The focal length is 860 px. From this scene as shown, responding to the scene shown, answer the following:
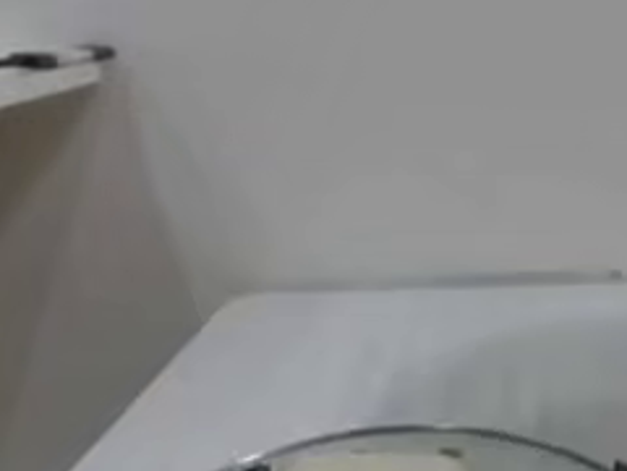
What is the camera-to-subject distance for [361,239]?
74.2cm

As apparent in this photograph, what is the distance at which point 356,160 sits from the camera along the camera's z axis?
72.2 cm

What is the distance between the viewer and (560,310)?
0.65 meters

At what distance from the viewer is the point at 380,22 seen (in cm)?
68.5

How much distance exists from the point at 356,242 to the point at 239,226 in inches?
4.16

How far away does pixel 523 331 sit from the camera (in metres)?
0.62

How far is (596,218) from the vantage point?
0.68m

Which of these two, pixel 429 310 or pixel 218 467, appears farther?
pixel 429 310

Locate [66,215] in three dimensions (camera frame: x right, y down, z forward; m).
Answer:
(-0.222, -0.017, 0.806)

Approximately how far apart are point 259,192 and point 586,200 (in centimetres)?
27.6

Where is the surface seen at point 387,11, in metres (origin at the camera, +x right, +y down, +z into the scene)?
(0.060, -0.175, 0.680)

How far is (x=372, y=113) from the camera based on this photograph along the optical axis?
0.71 meters

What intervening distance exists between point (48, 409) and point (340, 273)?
0.34 m

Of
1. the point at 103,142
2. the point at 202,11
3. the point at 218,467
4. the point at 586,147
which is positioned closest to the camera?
the point at 218,467

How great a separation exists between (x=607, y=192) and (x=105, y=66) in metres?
0.43

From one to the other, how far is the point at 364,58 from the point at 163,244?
0.25m

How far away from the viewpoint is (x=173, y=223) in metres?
0.78

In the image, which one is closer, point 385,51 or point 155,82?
point 385,51

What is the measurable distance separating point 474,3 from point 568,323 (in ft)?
0.83

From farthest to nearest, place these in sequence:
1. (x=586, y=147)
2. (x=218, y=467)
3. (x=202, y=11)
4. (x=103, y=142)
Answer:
1. (x=103, y=142)
2. (x=202, y=11)
3. (x=586, y=147)
4. (x=218, y=467)

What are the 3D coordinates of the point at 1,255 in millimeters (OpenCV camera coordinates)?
(-290, 19, 835)

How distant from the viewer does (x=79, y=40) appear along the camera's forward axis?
2.481ft

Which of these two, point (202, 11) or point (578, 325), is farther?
point (202, 11)
